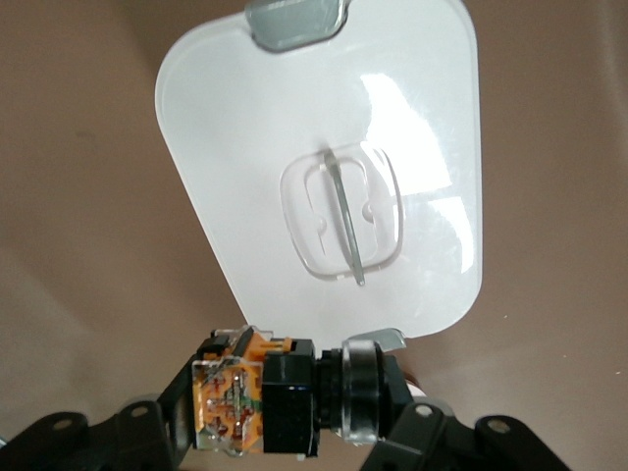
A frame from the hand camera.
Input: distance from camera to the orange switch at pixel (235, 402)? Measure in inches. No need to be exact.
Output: About 5in.
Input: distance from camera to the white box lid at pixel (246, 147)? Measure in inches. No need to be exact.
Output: About 11in.
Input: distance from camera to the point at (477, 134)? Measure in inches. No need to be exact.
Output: About 12in.
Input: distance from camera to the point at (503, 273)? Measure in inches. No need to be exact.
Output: About 22in.
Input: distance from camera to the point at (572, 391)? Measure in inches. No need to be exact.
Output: About 28in.
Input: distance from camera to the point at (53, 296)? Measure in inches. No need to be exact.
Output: About 21in.
